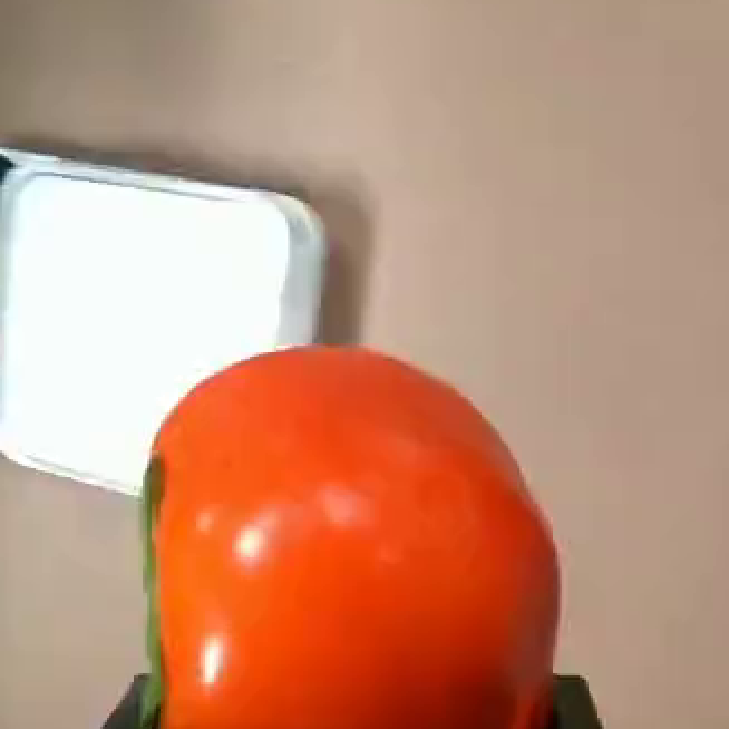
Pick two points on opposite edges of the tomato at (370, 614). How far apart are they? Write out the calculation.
Actual size ≈ 6.1 cm
Opposite edges: (159, 621), (558, 609)
Size in the image = √((558 - 159)² + (621 - 609)²) = 399 px
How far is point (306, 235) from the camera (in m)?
0.360
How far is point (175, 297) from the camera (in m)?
0.369
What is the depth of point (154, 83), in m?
0.392
